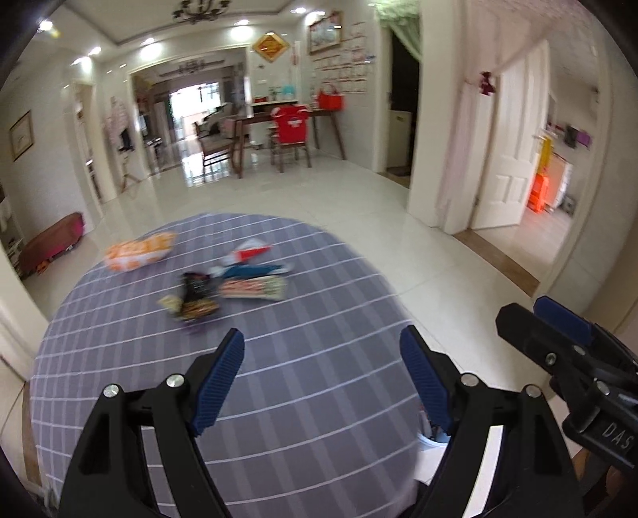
Can you see whether the point at 384,81 or the point at 262,67 is farther from the camera? Tell me briefly.
The point at 262,67.
How far off is the point at 211,437 from whoever took this picture? Tell me briefly.
About 15 cm from the camera.
How far away does the point at 143,175 sit from the point where this was shot? Tell me briefly.
Estimated at 318 cm.
Could you tell me how far apart the point at 143,175 and the point at 211,437 really are? Tell me briefly.
455 cm
Guess how far the point at 406,227 is from the lens. Answer in a sentence.
Its depth is about 173 cm.
